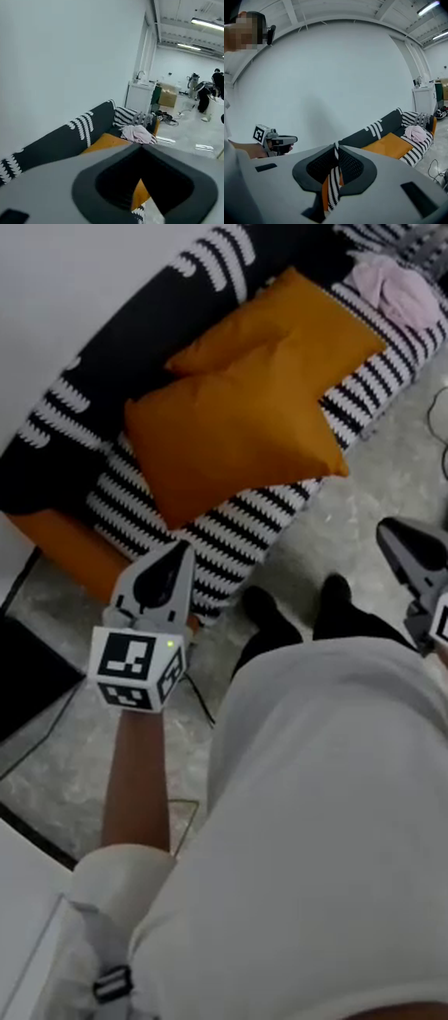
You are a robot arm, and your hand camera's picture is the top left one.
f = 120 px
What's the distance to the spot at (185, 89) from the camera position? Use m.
4.26 metres.
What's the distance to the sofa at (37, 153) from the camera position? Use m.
0.65 metres.
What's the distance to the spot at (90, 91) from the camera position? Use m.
1.10 metres.
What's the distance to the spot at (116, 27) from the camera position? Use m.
1.10 metres.
